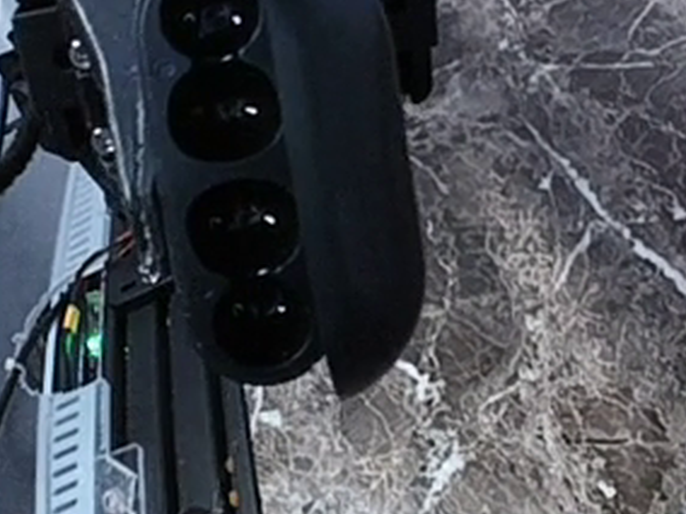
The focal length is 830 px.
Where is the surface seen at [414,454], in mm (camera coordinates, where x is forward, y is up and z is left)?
(334, -82, -28)

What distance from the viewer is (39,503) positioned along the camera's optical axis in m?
0.40

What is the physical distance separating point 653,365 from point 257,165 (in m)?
0.24

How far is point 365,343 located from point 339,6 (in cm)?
4.2

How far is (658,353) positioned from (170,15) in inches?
10.12

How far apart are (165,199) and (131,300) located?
0.37 m

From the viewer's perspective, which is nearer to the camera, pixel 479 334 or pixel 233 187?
pixel 233 187

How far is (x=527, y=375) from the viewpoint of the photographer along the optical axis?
332 millimetres

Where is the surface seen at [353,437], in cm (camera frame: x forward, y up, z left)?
(35.1, -7.8, -0.4)

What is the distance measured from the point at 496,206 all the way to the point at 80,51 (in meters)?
0.28

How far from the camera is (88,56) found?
0.14 meters

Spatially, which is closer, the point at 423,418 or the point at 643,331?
the point at 643,331

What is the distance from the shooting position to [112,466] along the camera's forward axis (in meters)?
0.40

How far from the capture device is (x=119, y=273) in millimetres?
489

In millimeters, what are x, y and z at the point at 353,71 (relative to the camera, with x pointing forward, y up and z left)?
(97, 22, -1)

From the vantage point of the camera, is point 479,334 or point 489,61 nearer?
point 479,334

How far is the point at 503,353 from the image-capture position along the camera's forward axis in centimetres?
34.4

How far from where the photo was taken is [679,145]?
36.9 centimetres

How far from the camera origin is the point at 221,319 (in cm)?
11.8

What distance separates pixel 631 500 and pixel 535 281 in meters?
0.12

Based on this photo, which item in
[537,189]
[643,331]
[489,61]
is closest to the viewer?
[643,331]

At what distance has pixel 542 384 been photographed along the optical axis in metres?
0.33

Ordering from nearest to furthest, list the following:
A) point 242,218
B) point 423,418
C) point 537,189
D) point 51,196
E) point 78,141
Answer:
1. point 242,218
2. point 78,141
3. point 423,418
4. point 537,189
5. point 51,196
